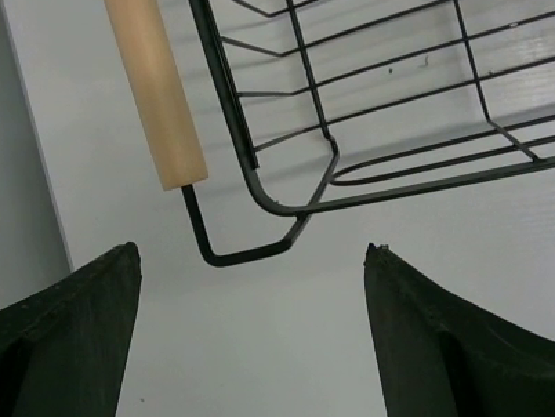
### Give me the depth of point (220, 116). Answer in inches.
15.8

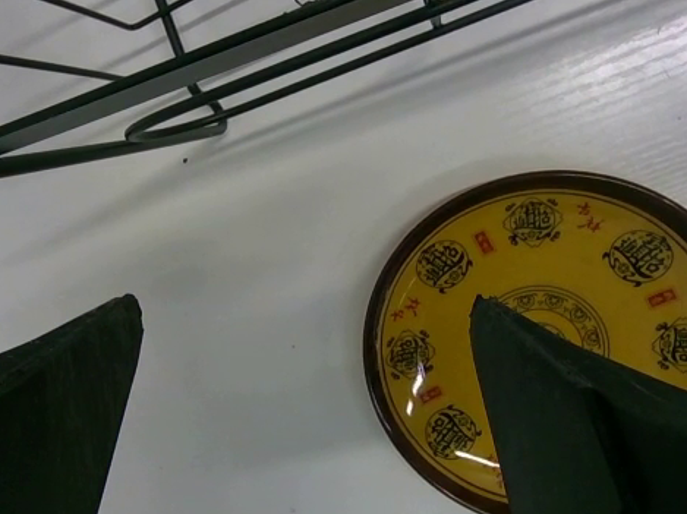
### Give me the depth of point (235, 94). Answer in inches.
10.0

